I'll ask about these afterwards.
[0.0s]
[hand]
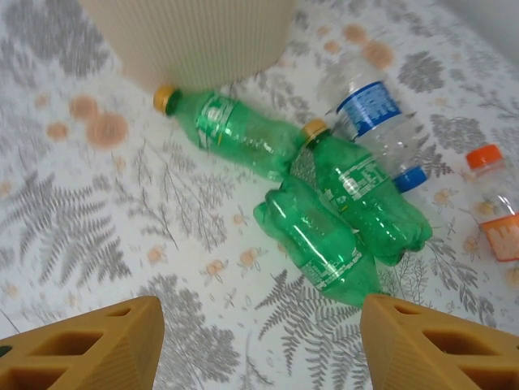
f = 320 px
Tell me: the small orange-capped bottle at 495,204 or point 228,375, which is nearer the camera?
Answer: point 228,375
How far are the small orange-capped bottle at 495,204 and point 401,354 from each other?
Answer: 0.365 m
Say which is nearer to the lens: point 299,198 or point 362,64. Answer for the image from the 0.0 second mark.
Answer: point 299,198
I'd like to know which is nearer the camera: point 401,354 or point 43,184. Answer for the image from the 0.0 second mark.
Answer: point 401,354
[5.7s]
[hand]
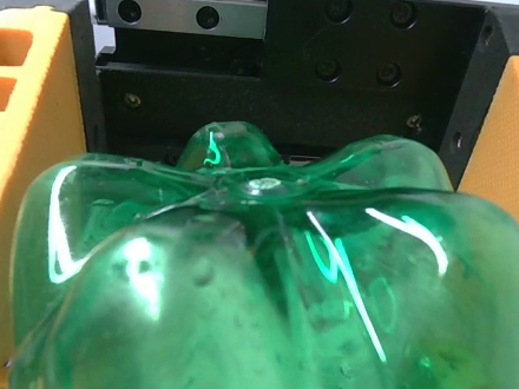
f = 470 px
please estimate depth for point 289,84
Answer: 0.123 m
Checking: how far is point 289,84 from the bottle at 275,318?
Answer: 0.083 m
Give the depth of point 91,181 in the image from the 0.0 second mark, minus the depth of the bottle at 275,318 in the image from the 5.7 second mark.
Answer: 0.292 m
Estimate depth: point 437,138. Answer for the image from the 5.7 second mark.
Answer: 0.131 m
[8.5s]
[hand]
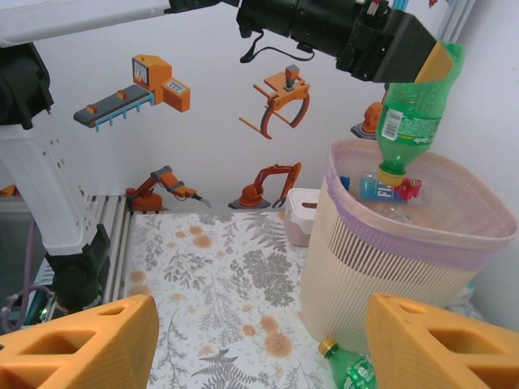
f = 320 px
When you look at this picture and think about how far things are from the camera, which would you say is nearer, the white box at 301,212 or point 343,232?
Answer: point 343,232
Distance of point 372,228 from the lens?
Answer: 0.390 m
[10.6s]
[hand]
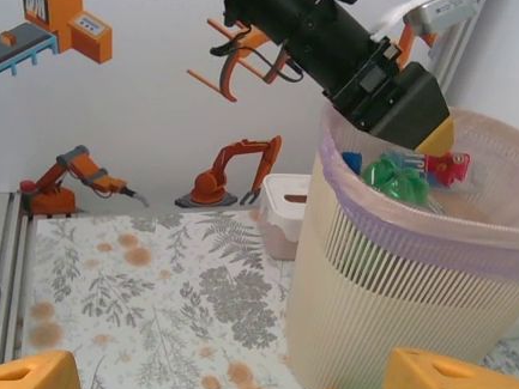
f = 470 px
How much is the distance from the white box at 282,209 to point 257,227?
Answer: 0.098 m
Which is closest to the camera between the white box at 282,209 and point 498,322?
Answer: point 498,322
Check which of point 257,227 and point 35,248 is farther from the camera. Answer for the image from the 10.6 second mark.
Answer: point 257,227
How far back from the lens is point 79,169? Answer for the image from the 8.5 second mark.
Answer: 0.744 m
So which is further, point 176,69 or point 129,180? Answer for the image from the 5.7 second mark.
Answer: point 176,69
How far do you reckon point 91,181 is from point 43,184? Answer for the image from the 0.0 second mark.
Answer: 0.051 m
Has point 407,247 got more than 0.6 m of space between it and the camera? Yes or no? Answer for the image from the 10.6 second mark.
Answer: no
